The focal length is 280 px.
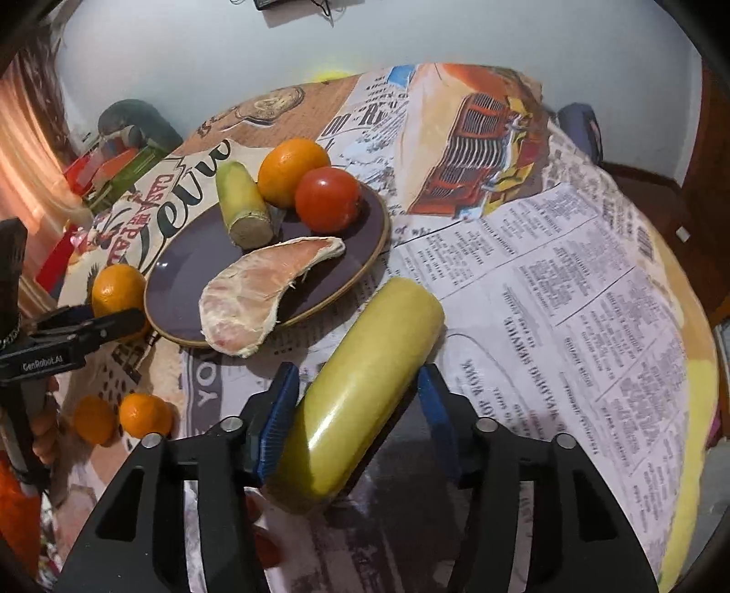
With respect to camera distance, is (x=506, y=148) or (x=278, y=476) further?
(x=506, y=148)

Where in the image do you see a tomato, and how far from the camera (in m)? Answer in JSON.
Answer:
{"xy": [326, 198], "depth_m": 0.170}

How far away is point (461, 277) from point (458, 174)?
0.113 meters

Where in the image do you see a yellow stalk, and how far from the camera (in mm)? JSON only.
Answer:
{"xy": [360, 402], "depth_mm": 102}

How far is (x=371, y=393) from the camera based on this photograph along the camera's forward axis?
10.4 centimetres

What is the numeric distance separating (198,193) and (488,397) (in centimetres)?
37.5

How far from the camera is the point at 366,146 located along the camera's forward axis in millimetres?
269

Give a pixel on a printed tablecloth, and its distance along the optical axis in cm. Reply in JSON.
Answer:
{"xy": [570, 283], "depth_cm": 12.8}

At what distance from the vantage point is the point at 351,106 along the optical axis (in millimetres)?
346

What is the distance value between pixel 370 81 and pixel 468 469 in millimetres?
532

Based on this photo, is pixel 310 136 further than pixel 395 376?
Yes

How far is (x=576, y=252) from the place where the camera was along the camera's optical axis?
0.136 m

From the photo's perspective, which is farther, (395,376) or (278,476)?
(395,376)

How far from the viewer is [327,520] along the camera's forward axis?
9.6 centimetres

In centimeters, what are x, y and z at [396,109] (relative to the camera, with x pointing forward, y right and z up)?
(29.4, 4.9, 24.3)

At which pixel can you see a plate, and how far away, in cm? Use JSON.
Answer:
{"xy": [191, 255], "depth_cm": 21.2}

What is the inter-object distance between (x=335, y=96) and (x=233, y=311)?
0.437 meters

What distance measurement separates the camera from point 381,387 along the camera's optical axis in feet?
0.346

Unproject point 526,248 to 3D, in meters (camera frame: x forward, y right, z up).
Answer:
(0.148, 0.104, 0.033)

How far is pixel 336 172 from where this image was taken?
174 millimetres

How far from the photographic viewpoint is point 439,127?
0.248 meters
